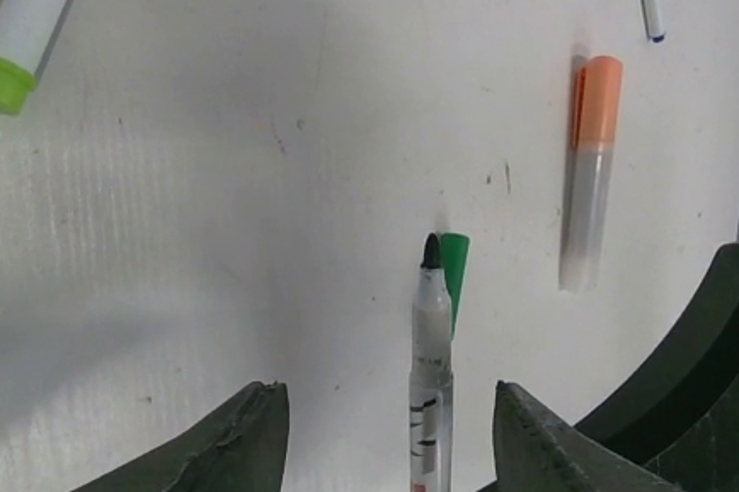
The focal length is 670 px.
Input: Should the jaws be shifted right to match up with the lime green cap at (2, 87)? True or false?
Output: false
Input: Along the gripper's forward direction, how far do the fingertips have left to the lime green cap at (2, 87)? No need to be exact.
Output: 0.03 m ahead.
